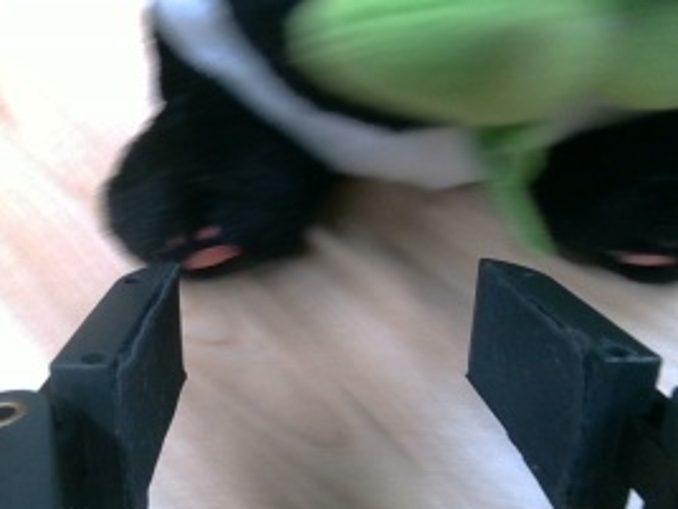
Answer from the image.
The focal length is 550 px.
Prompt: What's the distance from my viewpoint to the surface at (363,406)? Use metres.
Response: 0.131

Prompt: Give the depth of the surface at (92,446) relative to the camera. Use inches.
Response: 2.6

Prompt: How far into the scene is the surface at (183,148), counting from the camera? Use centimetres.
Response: 13.1

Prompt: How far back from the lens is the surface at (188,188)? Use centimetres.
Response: 13.2

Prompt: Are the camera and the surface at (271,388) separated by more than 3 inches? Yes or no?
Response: yes

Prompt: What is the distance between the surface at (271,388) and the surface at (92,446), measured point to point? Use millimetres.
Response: 68

